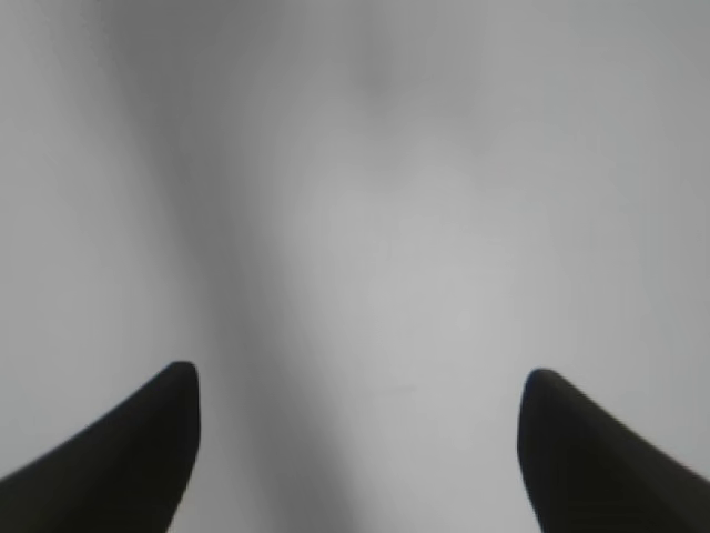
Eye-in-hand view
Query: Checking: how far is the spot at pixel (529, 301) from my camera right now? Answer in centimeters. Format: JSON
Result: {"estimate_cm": 27.3}
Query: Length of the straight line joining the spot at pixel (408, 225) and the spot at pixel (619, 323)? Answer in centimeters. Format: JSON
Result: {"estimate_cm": 11.7}
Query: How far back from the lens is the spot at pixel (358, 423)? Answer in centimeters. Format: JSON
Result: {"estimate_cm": 28.9}
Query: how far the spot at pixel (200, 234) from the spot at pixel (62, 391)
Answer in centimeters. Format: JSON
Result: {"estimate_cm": 11.3}
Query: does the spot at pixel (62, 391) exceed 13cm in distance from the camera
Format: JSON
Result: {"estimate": true}
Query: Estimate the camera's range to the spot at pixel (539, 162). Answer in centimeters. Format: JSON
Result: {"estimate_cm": 25.7}
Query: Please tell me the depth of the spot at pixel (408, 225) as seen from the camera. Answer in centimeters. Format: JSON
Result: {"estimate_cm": 26.4}
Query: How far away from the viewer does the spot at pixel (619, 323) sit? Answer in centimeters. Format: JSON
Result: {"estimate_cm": 27.5}
